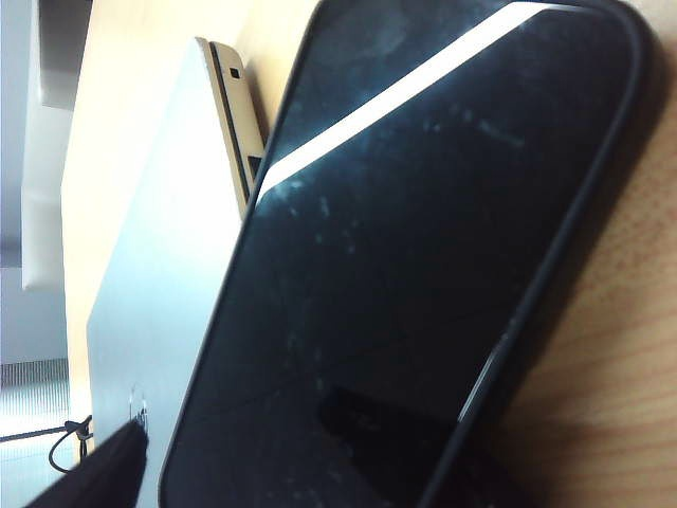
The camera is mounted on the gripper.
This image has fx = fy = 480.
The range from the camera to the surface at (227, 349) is 5.1 in.
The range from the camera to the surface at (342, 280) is 4.0 in.
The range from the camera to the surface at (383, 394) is 3.6 in.
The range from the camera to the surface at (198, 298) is 7.0 in.
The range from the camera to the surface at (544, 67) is 2.9 in.
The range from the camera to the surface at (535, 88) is 2.9 in.
